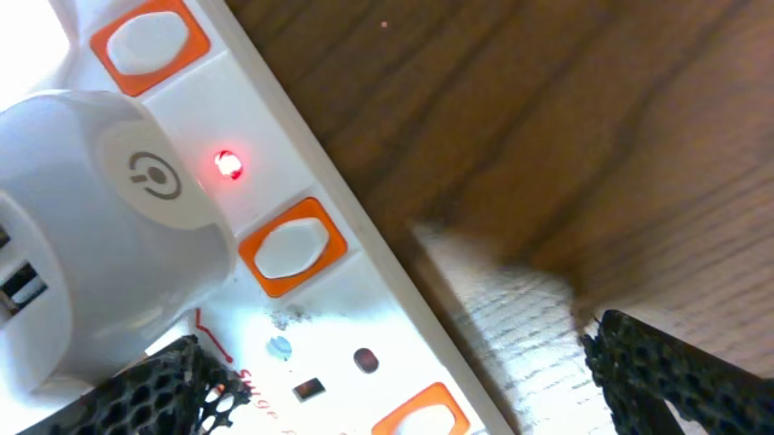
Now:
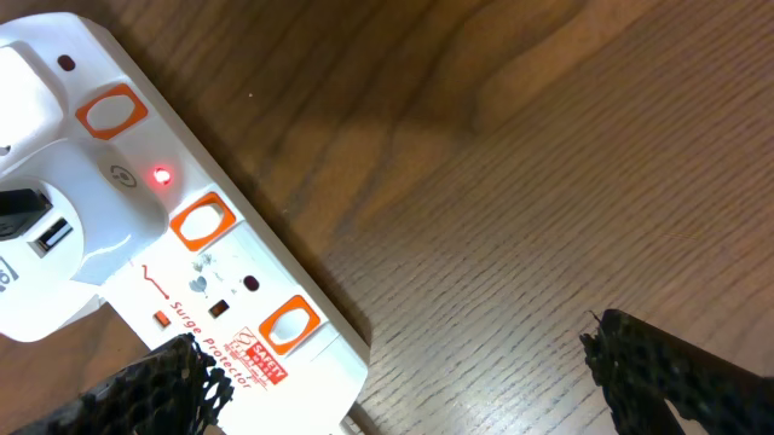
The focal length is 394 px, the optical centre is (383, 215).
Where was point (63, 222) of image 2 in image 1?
[31, 272]
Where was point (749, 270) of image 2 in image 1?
out of view
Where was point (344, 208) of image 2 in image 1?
[524, 237]
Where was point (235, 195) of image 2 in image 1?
[347, 203]
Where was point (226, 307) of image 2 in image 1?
[321, 389]
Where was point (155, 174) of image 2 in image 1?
[217, 162]
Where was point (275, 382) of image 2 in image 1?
out of view
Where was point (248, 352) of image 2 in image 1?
out of view
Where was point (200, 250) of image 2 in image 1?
[285, 296]
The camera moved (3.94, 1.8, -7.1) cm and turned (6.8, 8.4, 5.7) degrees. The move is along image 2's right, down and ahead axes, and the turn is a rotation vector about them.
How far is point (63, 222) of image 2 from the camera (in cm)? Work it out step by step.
Match in image 1: (31, 272)
Lens distortion: small
Without the rotation = (31, 272) rotated by (-6.8, -8.4, -5.7) degrees = (-93, 380)
Parallax in y = 380 - 222 = 158 px
Pixels from centre = 380 - 215 = 165 px
Depth = (focal length * move down - pixels from centre * move ahead) / parallax = (394 * 1.8 - 165 * (-7.1)) / 158 = (709.2 - (-1171.5)) / 158 = 1880.7 / 158 = 11.9 cm
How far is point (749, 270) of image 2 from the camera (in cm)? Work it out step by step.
Match in image 1: out of view, so can't triangulate
Depth ≈ 17.2 cm
